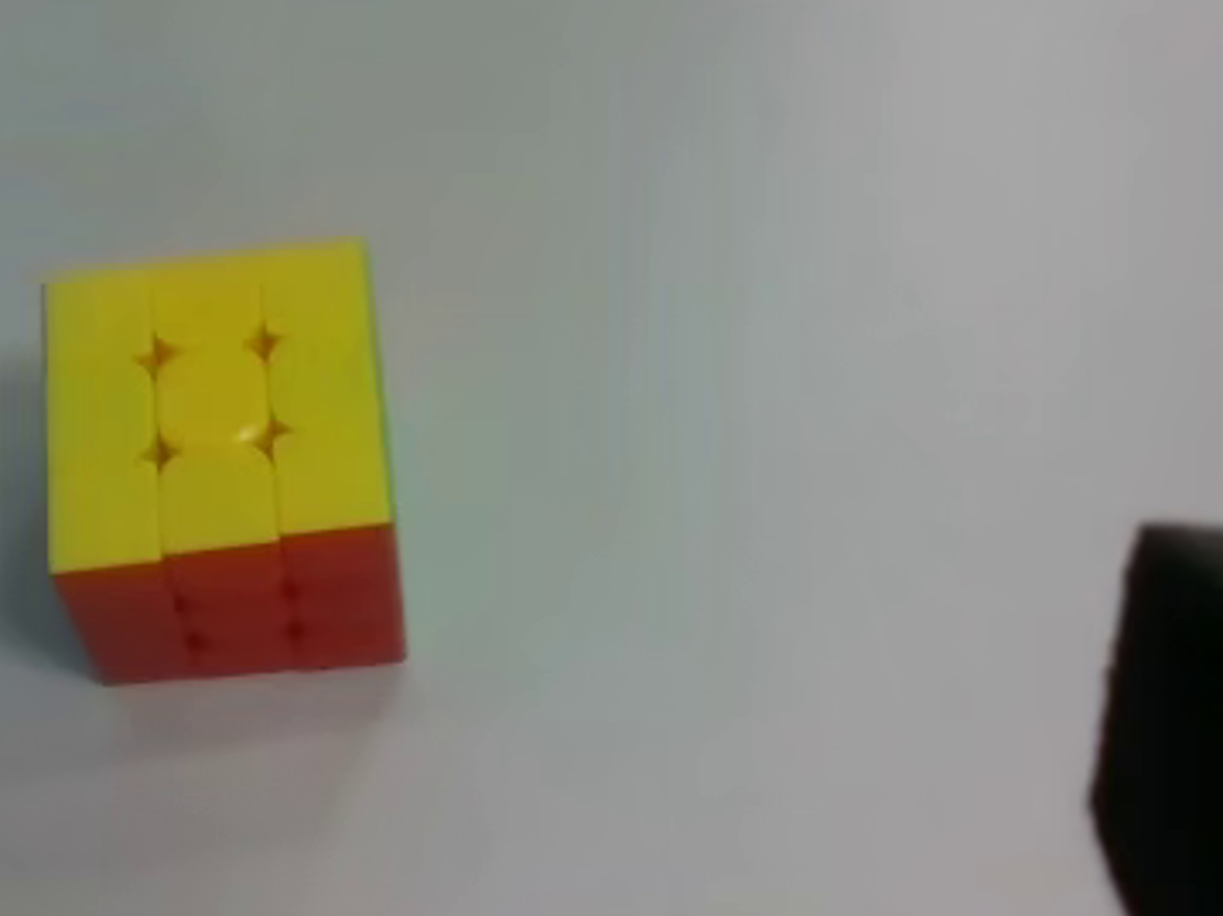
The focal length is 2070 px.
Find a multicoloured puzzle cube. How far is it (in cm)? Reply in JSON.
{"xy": [220, 435], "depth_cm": 27.3}
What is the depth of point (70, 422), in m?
0.276
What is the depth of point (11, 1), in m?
0.376
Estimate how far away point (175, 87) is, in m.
0.365
